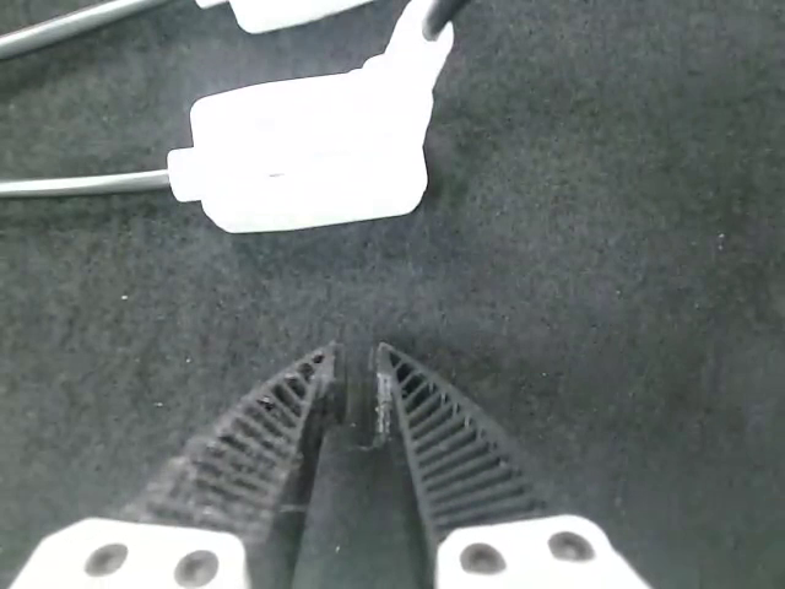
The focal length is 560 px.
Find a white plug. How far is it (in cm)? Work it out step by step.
Position in the image: (309, 152)
Opposite edges: (299, 80), (363, 218)
Apparent size = sqrt((363 - 299)**2 + (218 - 80)**2) = 152 px
Real size ~ 3.2 cm
Depth = focal length * real size / apparent size = 560 * 3.2 / 152 = 11.8 cm
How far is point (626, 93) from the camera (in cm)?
14.2
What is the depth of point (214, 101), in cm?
12.2
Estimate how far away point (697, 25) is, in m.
0.14
